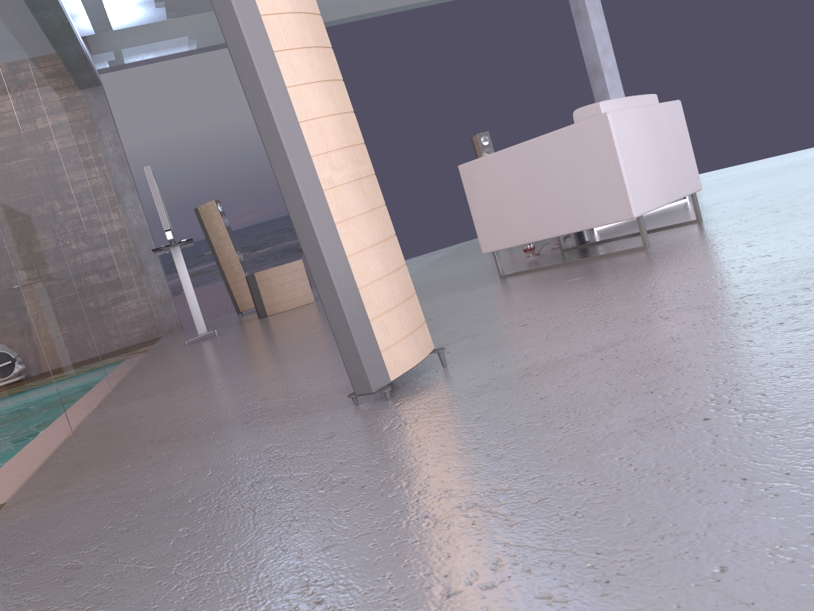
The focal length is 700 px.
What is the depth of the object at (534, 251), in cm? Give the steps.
Edges: (522, 251), (549, 242)
Actual span: about 20.3 cm
Span in the image = sqrt((549 - 522)^2 + (251 - 242)^2) = 28 px
Depth = focal length * actual span / span in the image = 700 * 20.3 / 28 = 507.5 cm
